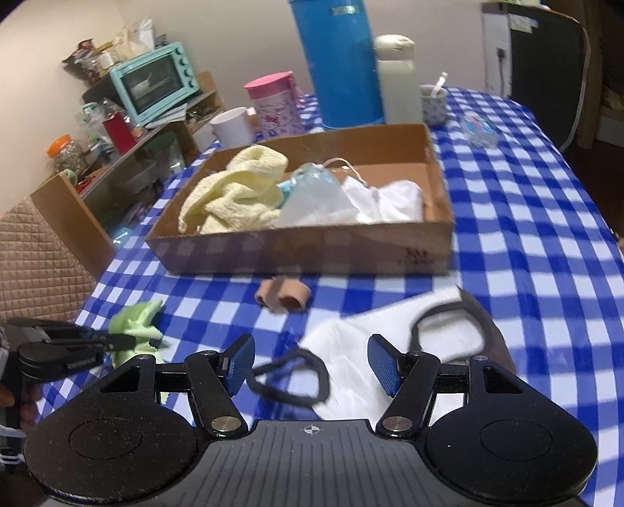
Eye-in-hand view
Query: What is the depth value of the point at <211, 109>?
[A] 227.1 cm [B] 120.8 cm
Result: [B] 120.8 cm
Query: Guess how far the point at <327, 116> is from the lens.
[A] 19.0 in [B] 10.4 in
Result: [A] 19.0 in
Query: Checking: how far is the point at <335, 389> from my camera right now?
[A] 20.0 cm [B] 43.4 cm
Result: [A] 20.0 cm
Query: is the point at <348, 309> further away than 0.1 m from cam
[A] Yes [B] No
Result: [A] Yes
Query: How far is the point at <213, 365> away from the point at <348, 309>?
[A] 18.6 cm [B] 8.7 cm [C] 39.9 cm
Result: [A] 18.6 cm
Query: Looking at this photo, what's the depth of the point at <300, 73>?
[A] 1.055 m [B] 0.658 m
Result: [A] 1.055 m
